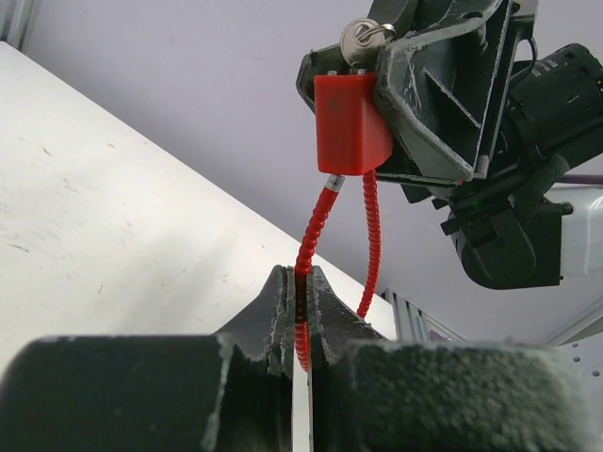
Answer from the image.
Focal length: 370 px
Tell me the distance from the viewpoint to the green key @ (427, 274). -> I can't tell, because I don't see any green key.
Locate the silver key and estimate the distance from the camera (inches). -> (361, 40), 4.6 inches
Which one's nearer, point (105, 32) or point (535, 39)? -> point (535, 39)
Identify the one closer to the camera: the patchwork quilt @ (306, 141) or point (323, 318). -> I can't spot any patchwork quilt.
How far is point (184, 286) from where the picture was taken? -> 14.6 inches
